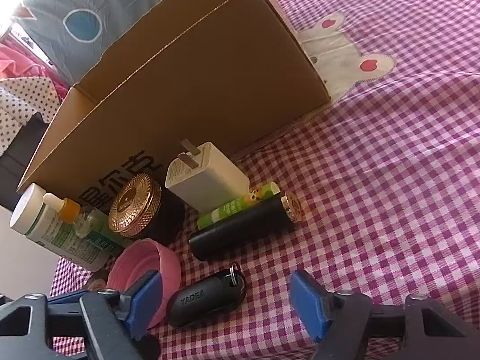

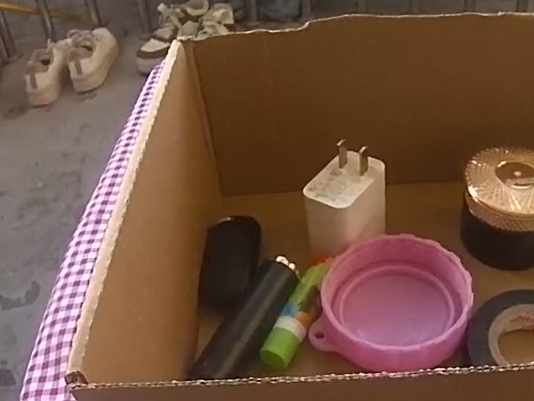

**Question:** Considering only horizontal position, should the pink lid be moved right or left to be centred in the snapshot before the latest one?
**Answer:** right

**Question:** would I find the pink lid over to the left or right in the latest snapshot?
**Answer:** right

